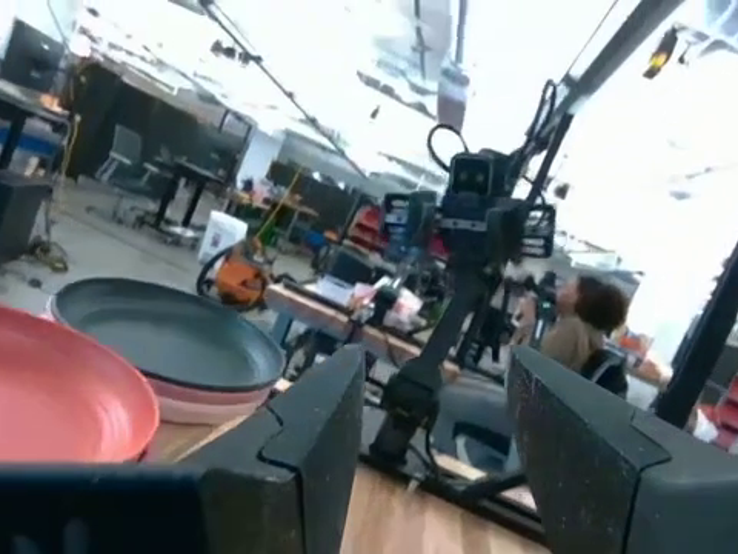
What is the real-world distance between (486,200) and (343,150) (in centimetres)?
521.6

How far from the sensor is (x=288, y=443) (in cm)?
6.4

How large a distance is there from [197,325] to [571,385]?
1.598 ft

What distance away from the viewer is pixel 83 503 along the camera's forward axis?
0.115 ft

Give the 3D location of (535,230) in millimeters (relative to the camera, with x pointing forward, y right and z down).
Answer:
(517, 177, -50)

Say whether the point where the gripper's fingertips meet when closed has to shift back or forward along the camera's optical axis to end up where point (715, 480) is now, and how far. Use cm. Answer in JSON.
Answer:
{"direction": "back", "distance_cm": 6.2}

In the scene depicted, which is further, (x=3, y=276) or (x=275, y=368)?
(x=3, y=276)

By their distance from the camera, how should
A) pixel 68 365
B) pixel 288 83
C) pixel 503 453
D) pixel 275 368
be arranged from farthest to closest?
1. pixel 288 83
2. pixel 503 453
3. pixel 275 368
4. pixel 68 365

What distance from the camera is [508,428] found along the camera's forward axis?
215.7 cm

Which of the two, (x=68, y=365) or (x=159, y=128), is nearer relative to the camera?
(x=68, y=365)

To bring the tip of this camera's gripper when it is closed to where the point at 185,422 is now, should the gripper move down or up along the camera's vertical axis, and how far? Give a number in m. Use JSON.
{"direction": "down", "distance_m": 0.091}

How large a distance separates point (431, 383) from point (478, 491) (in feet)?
0.62

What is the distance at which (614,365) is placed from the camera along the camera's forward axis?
2.21 meters

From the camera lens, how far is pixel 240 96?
5.62 metres

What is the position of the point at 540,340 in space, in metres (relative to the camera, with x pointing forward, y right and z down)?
(2.063, 0.726, 0.270)

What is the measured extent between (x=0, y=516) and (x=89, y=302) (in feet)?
1.53

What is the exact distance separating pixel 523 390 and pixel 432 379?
2.330ft

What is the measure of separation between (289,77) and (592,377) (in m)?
4.71

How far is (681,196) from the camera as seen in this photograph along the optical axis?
470.5 cm

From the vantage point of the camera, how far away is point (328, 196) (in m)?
5.56

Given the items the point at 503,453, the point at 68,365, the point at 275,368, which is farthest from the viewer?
the point at 503,453

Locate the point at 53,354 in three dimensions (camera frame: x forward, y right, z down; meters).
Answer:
(0.343, -0.211, 0.052)

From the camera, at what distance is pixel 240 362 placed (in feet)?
1.61

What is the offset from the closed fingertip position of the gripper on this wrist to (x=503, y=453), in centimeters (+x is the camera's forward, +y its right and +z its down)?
(210.2, 59.4, 77.7)

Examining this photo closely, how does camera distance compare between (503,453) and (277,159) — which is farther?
(277,159)

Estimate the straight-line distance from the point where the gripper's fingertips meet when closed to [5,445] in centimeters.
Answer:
28.1

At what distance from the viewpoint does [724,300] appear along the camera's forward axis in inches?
28.03
